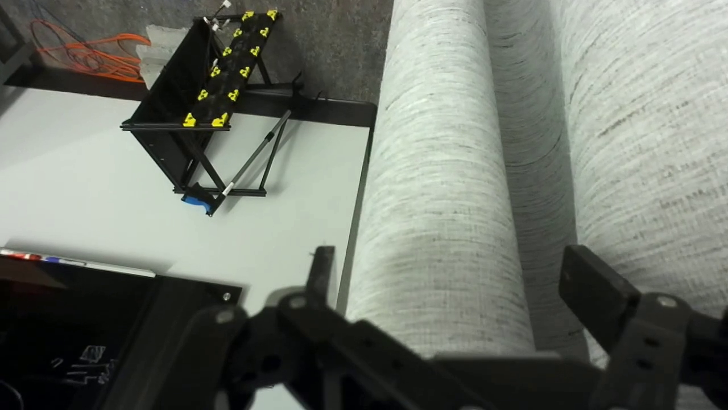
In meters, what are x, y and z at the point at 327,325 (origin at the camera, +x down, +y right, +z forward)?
(0.029, -0.010, 0.103)

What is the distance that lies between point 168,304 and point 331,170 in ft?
2.595

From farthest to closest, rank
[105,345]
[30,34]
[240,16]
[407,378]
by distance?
[30,34], [240,16], [105,345], [407,378]

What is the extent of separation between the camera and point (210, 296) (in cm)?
141.1

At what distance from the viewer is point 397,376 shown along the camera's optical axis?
81 millimetres

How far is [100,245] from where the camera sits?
61.75 inches

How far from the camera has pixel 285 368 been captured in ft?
0.383

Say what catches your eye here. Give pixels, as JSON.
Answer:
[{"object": "curtain", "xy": [437, 171]}]

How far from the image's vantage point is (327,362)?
3.70 inches

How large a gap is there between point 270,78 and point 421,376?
2.037m

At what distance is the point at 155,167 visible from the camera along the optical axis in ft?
5.884

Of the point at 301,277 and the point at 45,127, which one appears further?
the point at 45,127

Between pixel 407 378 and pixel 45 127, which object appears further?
pixel 45 127

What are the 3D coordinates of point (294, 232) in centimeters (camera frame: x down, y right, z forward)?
(9.8, -27.0, 157.5)

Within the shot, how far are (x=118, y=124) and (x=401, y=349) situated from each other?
7.402 feet

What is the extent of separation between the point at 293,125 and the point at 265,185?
1.188 ft

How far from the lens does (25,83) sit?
2.159m

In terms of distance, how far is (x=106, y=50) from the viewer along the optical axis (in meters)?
2.036
